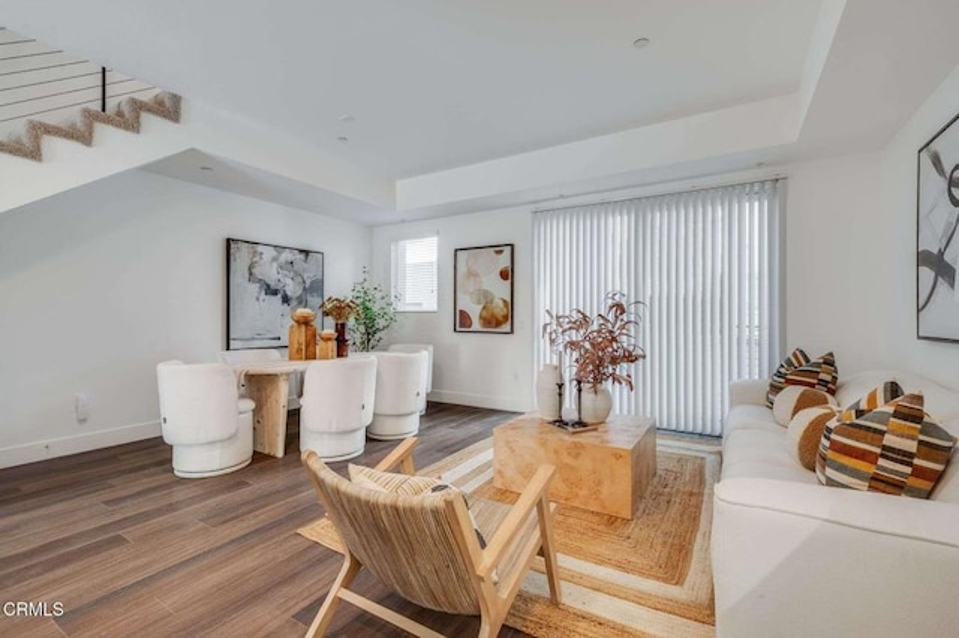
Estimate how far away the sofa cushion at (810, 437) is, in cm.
204.1
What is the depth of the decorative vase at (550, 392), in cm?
300.2
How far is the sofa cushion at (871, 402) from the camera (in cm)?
192.6
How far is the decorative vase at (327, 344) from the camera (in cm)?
399.4
